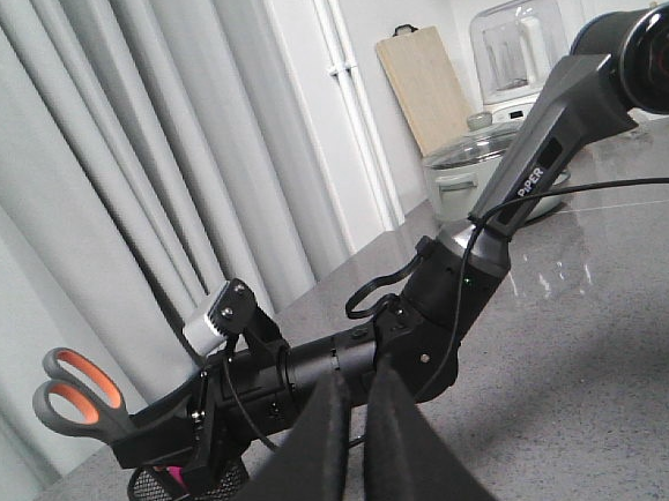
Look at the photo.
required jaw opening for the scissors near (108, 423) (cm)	6
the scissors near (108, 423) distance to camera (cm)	40
